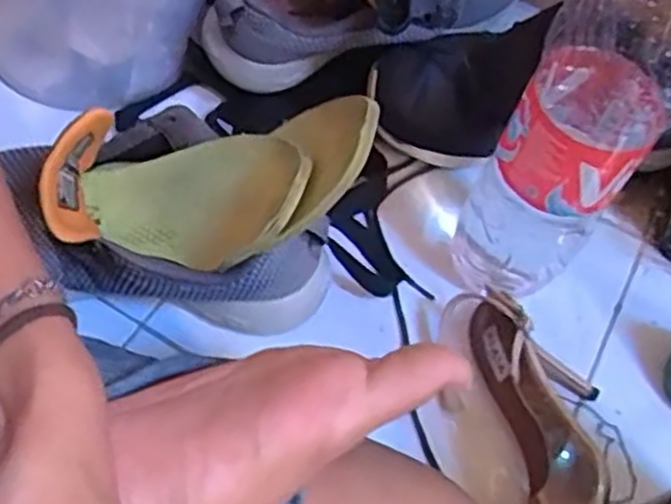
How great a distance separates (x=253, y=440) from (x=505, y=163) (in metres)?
0.268

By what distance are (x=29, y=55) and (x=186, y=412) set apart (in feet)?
1.333

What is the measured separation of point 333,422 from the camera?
1.057 feet

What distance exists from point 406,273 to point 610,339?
0.539 feet

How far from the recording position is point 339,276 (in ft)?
1.923

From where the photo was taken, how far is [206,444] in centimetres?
32.1

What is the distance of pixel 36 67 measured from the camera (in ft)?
2.022

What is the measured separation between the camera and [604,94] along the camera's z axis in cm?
49.9

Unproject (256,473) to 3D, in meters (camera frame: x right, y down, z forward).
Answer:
(-0.034, 0.093, 0.318)

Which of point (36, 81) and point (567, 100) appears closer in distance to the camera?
point (567, 100)

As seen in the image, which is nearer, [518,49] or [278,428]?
[278,428]

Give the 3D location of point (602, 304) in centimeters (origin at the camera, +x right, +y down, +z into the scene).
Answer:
(21.1, 4.1, 61.6)

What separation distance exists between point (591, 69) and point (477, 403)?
24.1 cm

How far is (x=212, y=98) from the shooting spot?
66.8 centimetres

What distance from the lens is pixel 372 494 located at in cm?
37.9

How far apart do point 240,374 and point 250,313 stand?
0.548 ft

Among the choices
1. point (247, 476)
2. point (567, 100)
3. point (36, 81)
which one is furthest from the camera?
point (36, 81)

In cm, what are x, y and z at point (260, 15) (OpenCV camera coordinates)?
(-5.6, -17.7, 55.2)

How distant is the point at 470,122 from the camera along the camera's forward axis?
573 mm

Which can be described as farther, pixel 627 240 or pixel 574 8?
pixel 627 240

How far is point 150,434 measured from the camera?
1.078ft

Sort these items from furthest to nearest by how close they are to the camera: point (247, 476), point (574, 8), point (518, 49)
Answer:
point (518, 49), point (574, 8), point (247, 476)

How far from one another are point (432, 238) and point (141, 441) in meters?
0.359
